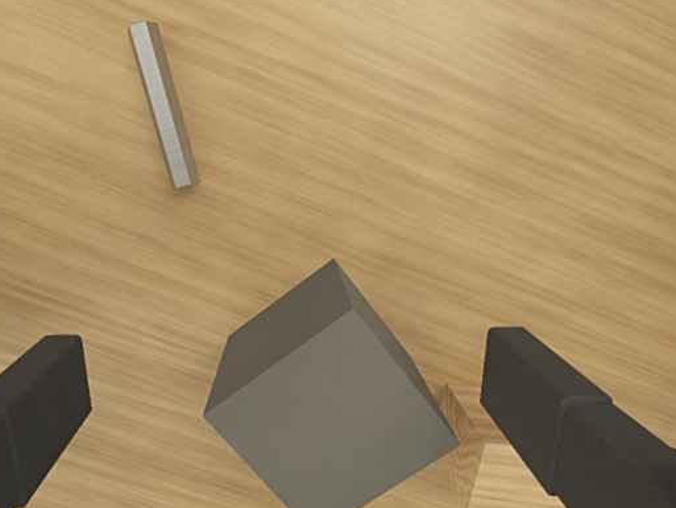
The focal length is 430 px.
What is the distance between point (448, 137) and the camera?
0.131 metres

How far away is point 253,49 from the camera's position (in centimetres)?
11.9

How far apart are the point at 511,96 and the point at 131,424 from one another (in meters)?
0.161

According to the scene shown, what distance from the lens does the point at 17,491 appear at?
6.8 cm

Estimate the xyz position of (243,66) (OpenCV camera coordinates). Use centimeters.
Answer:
(-2.7, -5.4, 12.0)

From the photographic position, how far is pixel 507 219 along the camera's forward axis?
14.0 centimetres

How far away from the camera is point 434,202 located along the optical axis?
0.136 metres

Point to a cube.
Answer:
(326, 401)

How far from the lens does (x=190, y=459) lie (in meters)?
0.149

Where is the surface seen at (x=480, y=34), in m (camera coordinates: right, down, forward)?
(0.039, -0.062, 0.125)

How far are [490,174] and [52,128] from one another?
13.2 centimetres

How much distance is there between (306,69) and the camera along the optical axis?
0.122 metres

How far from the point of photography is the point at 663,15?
13.0 cm
